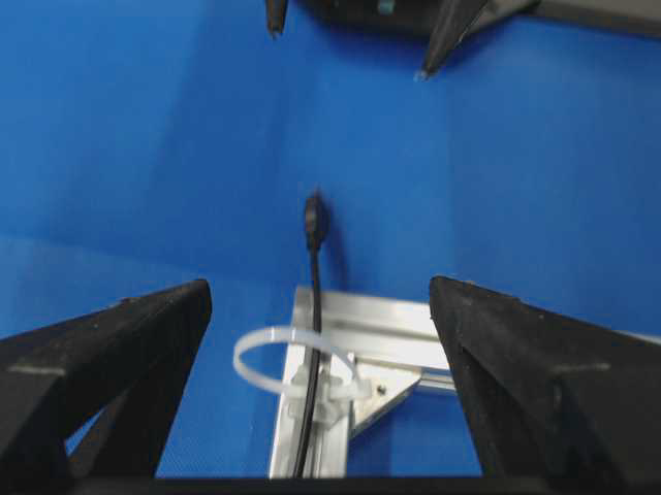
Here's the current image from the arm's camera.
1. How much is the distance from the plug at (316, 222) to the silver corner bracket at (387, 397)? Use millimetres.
92 mm.
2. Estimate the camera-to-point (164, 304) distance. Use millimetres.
127 mm.
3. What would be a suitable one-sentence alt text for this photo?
A black cable runs along a silver metal frame on a blue surface, seen between two dark gripper fingers.
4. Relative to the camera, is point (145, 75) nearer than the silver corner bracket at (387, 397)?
No.
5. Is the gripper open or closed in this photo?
It is open
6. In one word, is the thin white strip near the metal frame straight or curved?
Curved
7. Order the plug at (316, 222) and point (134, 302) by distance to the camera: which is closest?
Point (134, 302).
